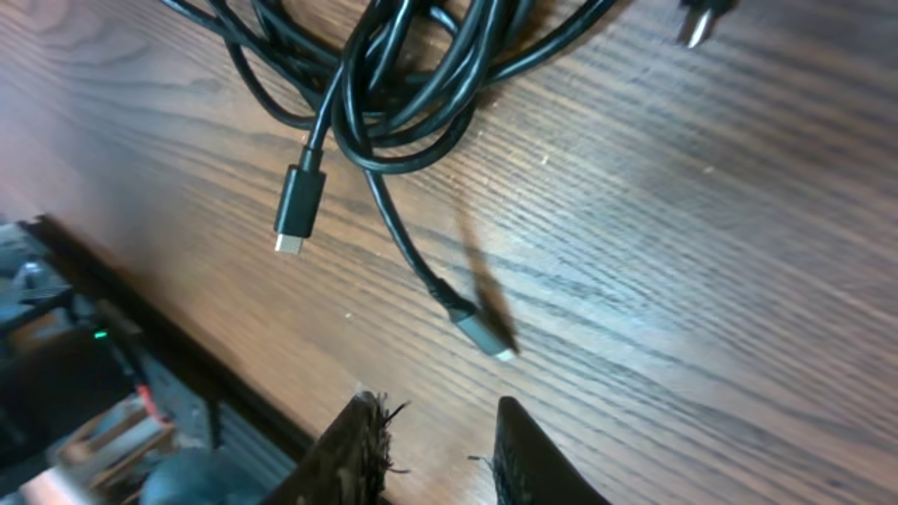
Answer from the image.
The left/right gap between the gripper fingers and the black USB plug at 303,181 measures 1.6 in left.
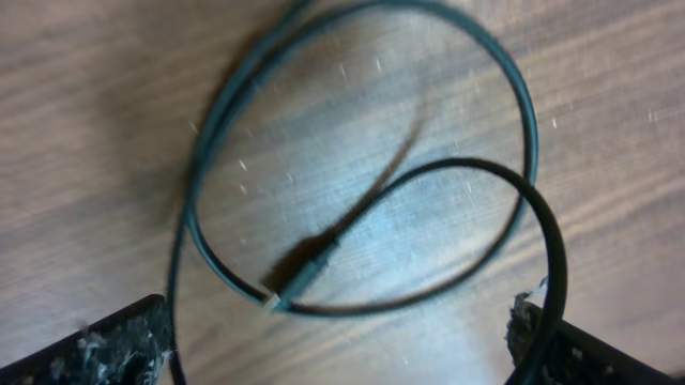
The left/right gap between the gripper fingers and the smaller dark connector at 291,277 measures 1.0 in left.
